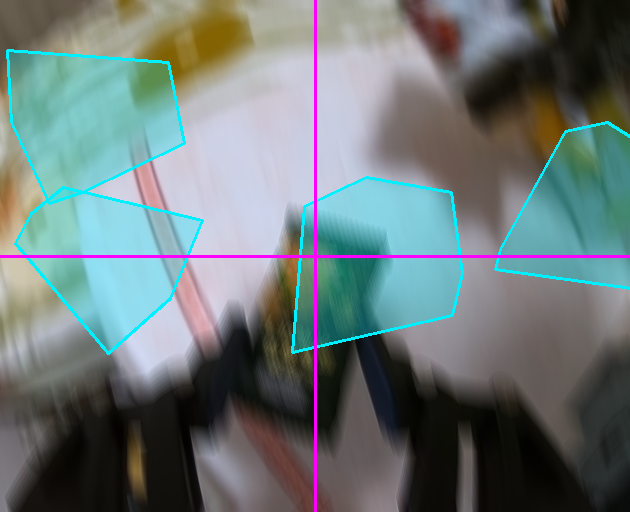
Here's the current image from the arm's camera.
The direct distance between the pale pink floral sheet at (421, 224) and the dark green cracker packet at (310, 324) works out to one hundred twenty-four millimetres.
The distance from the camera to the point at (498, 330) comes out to one hundred eighty-one millimetres.
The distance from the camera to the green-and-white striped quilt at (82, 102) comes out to four hundred twenty millimetres.
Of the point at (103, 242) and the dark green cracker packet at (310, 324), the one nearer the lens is the dark green cracker packet at (310, 324).
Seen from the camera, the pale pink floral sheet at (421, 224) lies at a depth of one hundred ninety-five millimetres.
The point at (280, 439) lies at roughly one hundred fifty-six millimetres from the camera.
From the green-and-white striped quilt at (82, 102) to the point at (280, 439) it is seven hundred twenty-three millimetres.
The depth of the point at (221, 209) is one hundred eighty-eight millimetres.
